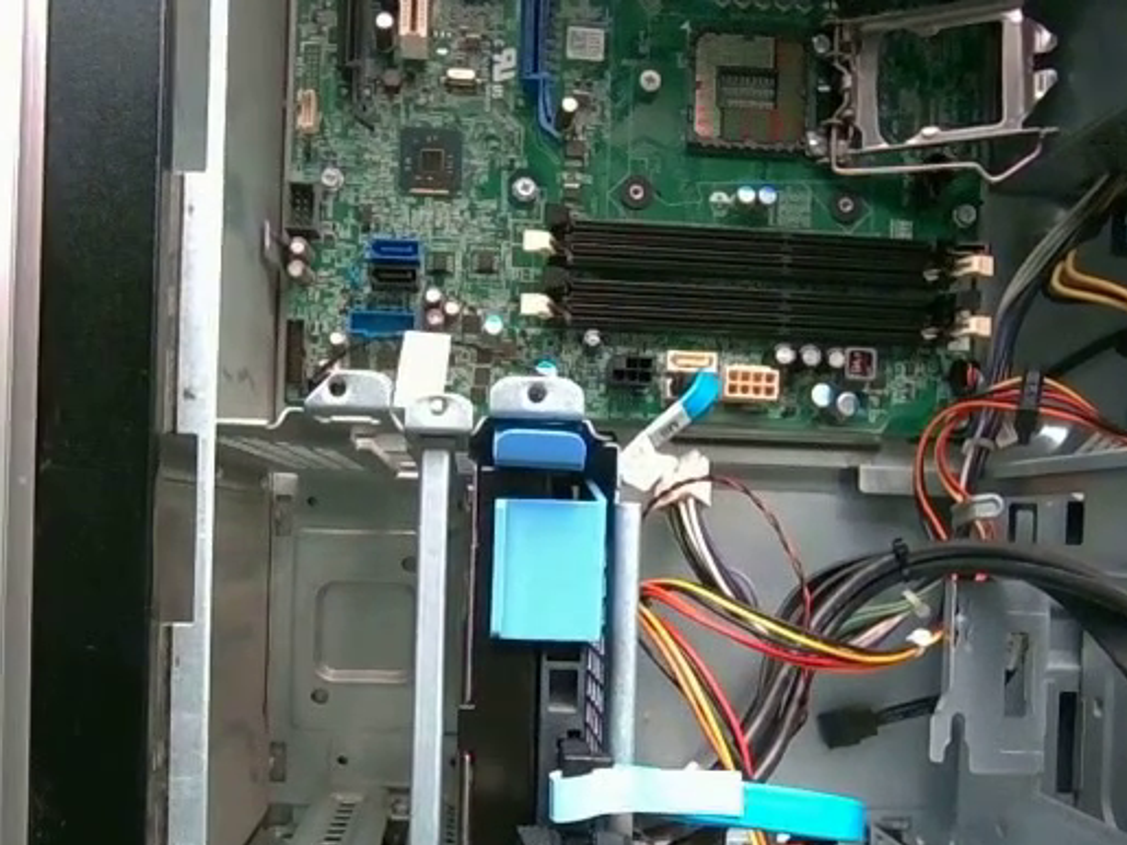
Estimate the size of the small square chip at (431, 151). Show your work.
True size: about 2.3 cm
Opposite edges: (431, 128), (431, 193)
Size in pixels = 193 - 128 = 65 px
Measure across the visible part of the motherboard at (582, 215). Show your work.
True size: about 24.3 cm
Opposite edges: (288, 209), (977, 224)
Size in pixels = sqrt((977 - 288)^2 + (224 - 209)^2) = 689 px
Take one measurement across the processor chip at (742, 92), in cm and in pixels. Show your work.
True size: about 4.0 cm
Opposite edges: (693, 91), (805, 95)
Size in pixels = sqrt((805 - 693)^2 + (95 - 91)^2) = 112 px
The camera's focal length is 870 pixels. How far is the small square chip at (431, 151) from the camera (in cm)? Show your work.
Depth = focal length * true size / size in pixels = 870 * 2.3 / 65 = 30.8 cm
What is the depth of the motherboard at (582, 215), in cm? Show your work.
Depth = focal length * true size / size in pixels = 870 * 24.3 / 689 = 30.7 cm
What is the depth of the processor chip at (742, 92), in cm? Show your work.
Depth = focal length * true size / size in pixels = 870 * 4.0 / 112 = 31.1 cm
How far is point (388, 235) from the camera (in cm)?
29.7
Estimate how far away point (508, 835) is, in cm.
16.4
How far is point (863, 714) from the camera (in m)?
0.321
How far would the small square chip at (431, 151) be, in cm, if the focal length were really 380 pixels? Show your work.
Depth = focal length * true size / size in pixels = 380 * 2.3 / 65 = 13.4 cm
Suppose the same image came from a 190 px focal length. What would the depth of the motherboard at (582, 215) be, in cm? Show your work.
Depth = focal length * true size / size in pixels = 190 * 24.3 / 689 = 6.7 cm
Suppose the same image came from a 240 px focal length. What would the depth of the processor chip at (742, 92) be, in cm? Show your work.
Depth = focal length * true size / size in pixels = 240 * 4.0 / 112 = 8.6 cm
